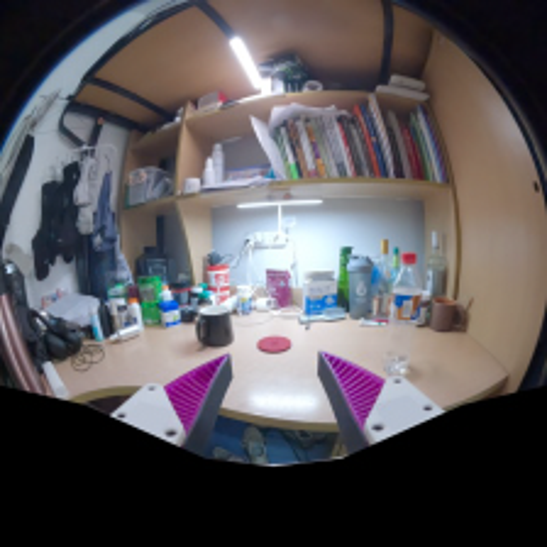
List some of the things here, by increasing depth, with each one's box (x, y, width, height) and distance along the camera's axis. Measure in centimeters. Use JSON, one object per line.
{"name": "clear plastic bottle", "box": [383, 254, 39, 122], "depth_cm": 35.9}
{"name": "brown mug", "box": [430, 298, 36, 34], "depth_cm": 50.1}
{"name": "book", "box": [369, 93, 27, 85], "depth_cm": 51.0}
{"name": "book", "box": [386, 110, 27, 68], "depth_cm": 51.6}
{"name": "black mug", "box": [195, 305, 39, 42], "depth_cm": 54.7}
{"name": "red round coaster", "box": [256, 337, 35, 17], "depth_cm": 55.6}
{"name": "book", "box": [320, 115, 29, 63], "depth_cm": 59.9}
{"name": "book", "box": [295, 117, 22, 61], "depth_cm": 61.4}
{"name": "book", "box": [310, 117, 29, 61], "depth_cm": 61.9}
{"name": "book", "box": [286, 120, 22, 58], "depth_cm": 63.0}
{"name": "blue glue bottle", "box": [159, 286, 22, 41], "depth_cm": 66.8}
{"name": "book", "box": [278, 125, 22, 56], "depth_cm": 67.0}
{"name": "gray shaker bottle", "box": [347, 254, 27, 66], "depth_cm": 68.8}
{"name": "green glass bottle", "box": [337, 247, 17, 63], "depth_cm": 81.8}
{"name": "red white canister", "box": [208, 264, 22, 27], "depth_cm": 91.2}

